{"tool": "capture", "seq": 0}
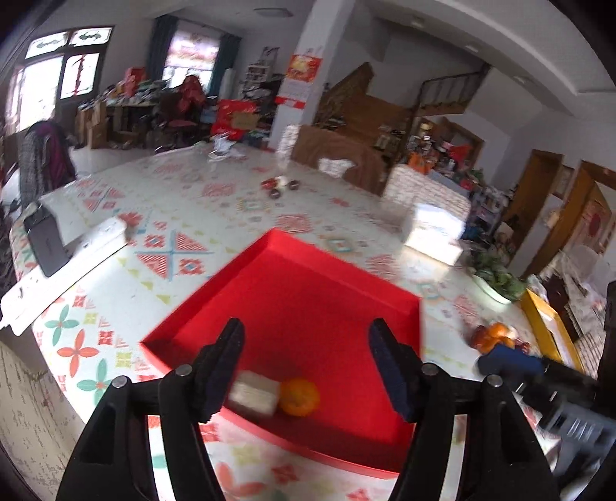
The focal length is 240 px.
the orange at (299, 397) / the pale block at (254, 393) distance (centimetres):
3.5
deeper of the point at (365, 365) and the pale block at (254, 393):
point at (365, 365)
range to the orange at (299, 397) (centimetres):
15.9
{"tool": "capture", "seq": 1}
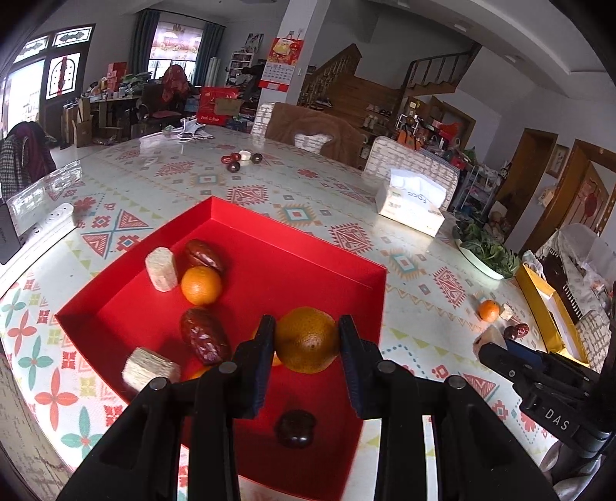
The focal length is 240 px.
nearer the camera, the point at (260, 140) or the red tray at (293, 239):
red tray at (293, 239)
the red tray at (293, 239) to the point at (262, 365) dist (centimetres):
19.9
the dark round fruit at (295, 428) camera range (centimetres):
12.0
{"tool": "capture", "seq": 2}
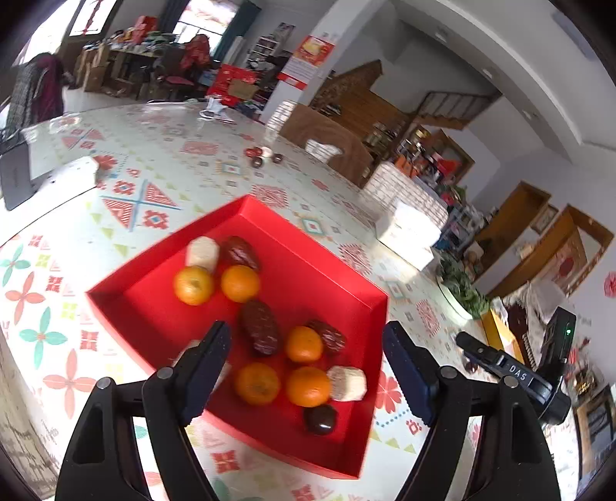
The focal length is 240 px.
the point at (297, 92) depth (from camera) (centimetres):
211.3
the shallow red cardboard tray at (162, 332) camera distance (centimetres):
15.6
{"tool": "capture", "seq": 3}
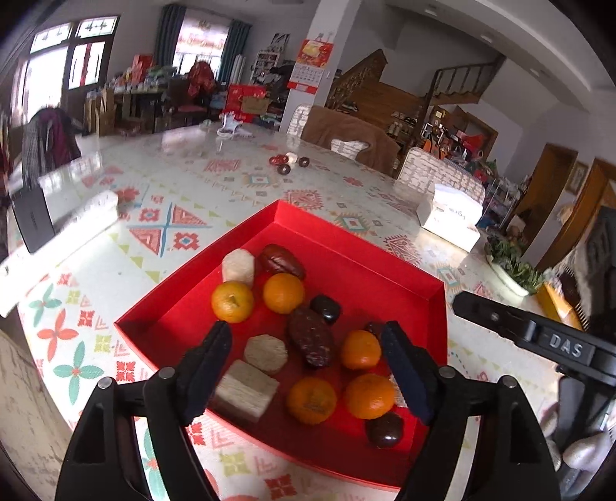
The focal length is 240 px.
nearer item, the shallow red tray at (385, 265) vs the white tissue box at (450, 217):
shallow red tray
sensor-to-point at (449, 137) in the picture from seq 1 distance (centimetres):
240.7
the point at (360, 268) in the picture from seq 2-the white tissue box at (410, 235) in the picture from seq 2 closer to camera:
point at (360, 268) in the picture from seq 2
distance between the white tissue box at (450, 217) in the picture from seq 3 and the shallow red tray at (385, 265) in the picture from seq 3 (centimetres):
26.6
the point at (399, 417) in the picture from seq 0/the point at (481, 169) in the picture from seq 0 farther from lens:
point at (481, 169) in the picture from seq 0
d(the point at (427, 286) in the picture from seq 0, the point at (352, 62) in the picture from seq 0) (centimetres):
559.5
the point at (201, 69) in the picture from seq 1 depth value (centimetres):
430.5
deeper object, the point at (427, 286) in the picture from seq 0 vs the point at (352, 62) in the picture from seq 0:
point at (352, 62) in the picture from seq 0
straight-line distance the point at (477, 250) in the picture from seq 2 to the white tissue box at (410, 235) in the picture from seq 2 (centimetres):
375.1
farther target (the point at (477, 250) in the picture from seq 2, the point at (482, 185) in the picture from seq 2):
point at (482, 185) in the picture from seq 2
